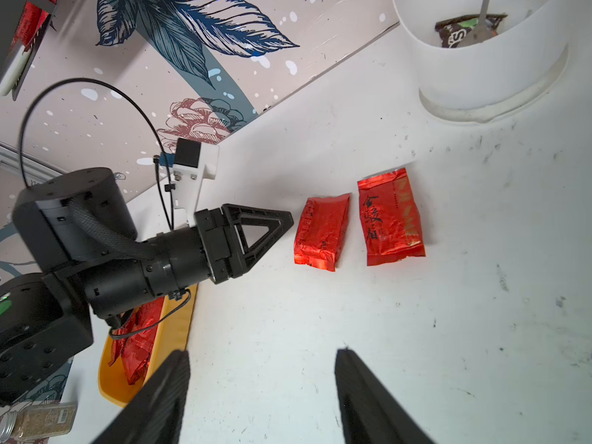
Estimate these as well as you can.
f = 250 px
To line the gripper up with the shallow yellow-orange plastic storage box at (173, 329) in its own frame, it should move 137 millimetres left and 230 millimetres down.
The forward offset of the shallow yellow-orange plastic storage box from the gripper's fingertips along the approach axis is 215 millimetres.
